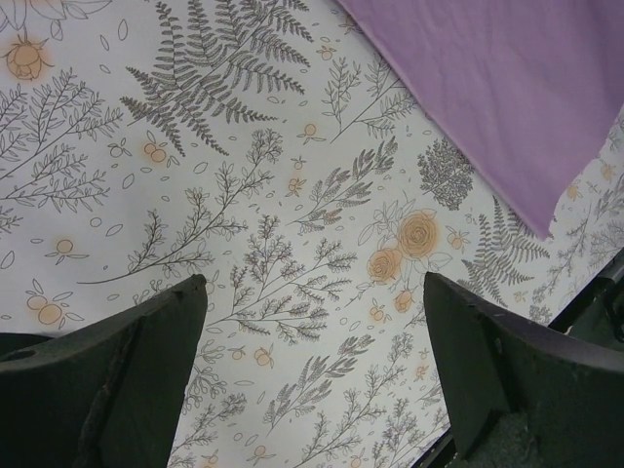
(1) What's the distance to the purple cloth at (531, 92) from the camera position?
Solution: approximately 35.7 centimeters
